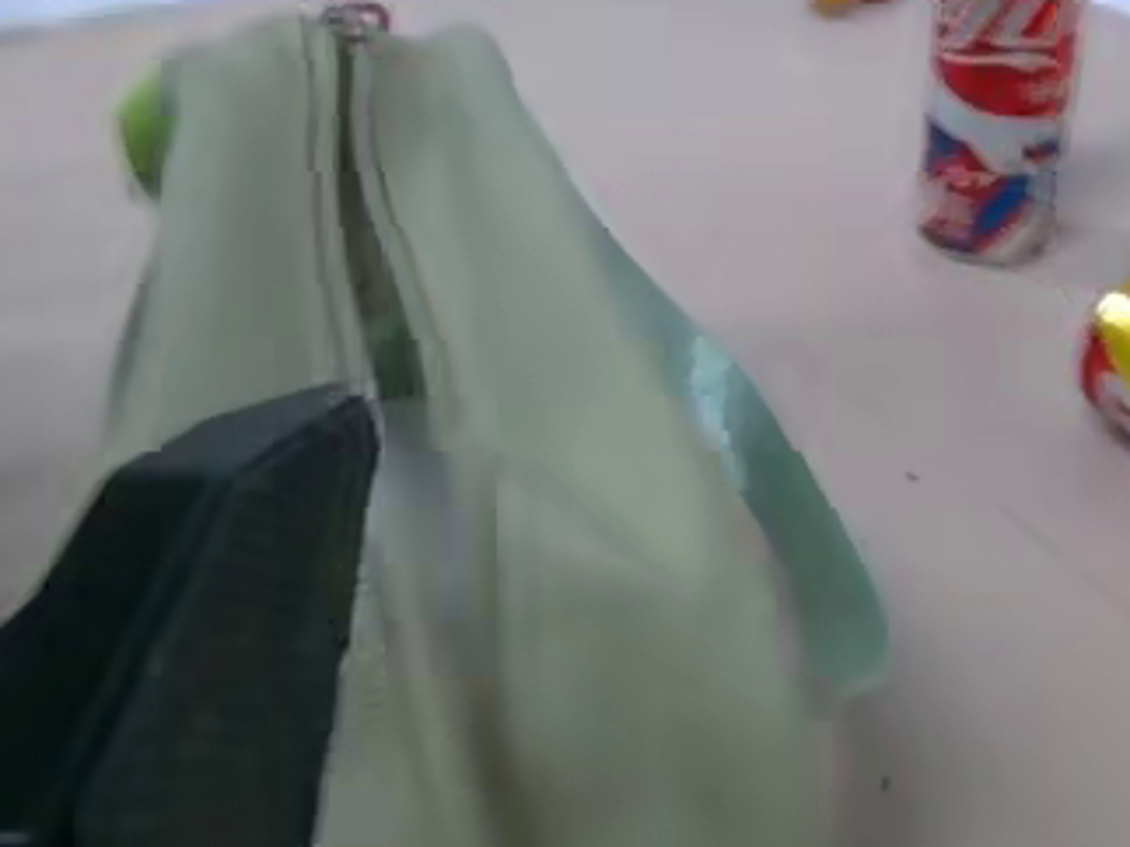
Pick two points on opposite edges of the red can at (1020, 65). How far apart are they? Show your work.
Physical span ~ 5.2 cm
Edges: (933, 56), (1076, 72)
Apparent span = sqrt((1076 - 933)**2 + (72 - 56)**2) = 144 px
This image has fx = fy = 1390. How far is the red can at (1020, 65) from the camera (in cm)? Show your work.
Depth = focal length * physical span / apparent span = 1390 * 5.2 / 144 = 50.2 cm
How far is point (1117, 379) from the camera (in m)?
0.40
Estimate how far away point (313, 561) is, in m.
0.09
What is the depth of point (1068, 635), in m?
0.34
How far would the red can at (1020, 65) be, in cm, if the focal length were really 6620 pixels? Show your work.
Depth = focal length * physical span / apparent span = 6620 * 5.2 / 144 = 239.1 cm
